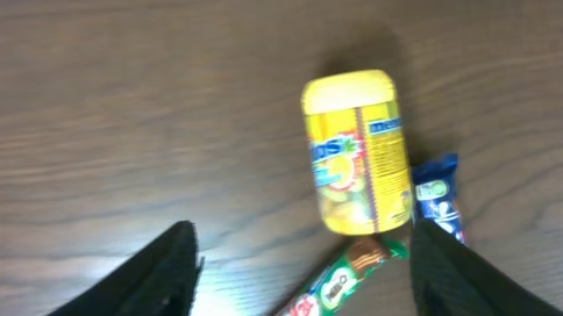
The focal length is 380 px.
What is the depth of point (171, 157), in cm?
26.3
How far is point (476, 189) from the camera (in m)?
0.26
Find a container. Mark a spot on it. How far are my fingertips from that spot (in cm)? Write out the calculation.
Where the fingertips would meet: at (298, 249), depth ≈ 9.5 cm
Container: at (350, 106), depth ≈ 20.7 cm
Forward = object depth - fingertip depth = 20.7 - 9.5 = 11.2 cm
Right of the fingertips ≈ 2.8 cm
Down from the fingertips ≈ -3.7 cm
Straight-line distance = √(forward² + right² + down²) = √(11.2² + 2.8² + (-3.7)²) = 12.1 cm
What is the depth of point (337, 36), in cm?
26.3
